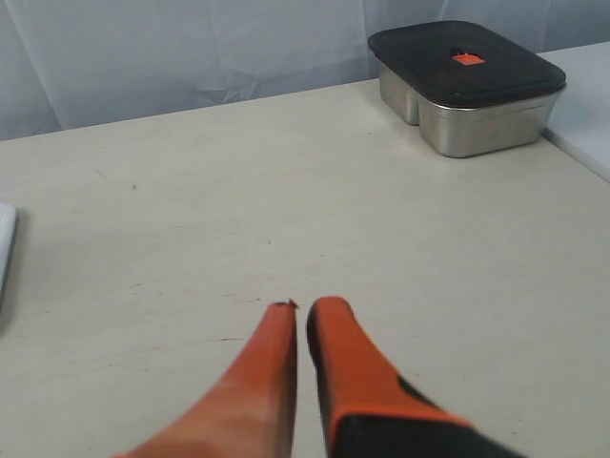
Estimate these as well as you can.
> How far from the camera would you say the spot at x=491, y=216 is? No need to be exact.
41 cm.
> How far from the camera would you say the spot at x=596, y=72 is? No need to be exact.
62 cm.
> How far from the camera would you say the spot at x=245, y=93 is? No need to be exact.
73 cm.
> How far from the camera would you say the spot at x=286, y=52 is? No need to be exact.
70 cm.
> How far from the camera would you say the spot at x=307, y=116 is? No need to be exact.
61 cm.
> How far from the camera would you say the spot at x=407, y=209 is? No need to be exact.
43 cm.
